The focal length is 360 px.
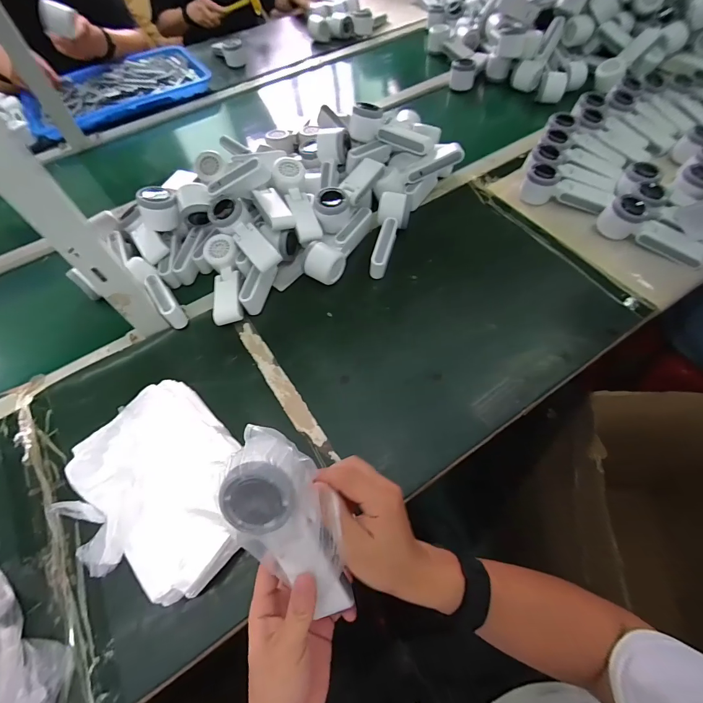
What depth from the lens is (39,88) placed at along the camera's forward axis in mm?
791

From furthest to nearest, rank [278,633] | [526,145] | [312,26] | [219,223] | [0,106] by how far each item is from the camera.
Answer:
[312,26], [0,106], [526,145], [219,223], [278,633]

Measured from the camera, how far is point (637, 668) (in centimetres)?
27.0

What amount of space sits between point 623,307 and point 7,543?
864 mm

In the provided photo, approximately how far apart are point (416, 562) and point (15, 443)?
552mm

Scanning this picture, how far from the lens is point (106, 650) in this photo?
36.9 cm

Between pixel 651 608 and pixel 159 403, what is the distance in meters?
1.23

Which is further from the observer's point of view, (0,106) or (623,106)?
(0,106)

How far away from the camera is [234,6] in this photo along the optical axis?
47.34 inches

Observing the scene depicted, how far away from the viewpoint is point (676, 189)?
61.2 centimetres

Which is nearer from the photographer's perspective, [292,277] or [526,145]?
[292,277]

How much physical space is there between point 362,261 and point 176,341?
33.1cm

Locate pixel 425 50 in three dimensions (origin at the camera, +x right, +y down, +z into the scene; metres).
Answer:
(0.221, -0.898, 1.076)

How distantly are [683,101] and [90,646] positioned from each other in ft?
4.35

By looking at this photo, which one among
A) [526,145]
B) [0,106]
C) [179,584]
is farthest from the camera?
[0,106]

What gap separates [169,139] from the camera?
1.23m

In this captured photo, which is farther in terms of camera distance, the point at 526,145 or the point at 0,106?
the point at 0,106

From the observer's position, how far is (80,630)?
377 millimetres

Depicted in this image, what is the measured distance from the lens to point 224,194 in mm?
593

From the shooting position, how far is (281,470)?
273 mm

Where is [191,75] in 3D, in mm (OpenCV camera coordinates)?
(-450, -777, 1014)

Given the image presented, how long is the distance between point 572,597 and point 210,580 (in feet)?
1.17

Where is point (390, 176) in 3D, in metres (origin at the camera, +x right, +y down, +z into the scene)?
(0.071, -0.317, 0.652)
